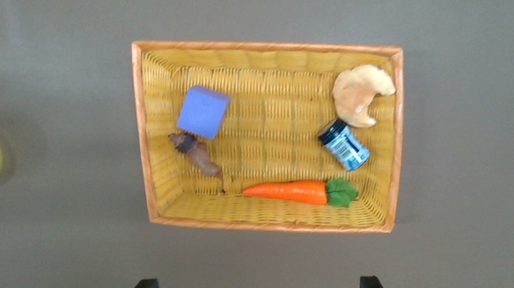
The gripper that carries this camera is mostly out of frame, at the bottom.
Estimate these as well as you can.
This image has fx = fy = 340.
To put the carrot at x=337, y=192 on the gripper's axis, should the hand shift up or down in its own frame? down
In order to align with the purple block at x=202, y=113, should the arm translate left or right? left
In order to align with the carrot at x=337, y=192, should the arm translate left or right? right
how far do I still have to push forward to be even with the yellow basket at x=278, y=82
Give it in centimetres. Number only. 41
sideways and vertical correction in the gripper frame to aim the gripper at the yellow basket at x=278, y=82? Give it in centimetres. 1 right, then 14 up
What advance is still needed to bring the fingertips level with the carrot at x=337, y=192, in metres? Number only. 0.39
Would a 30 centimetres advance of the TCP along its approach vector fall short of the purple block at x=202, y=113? Yes.
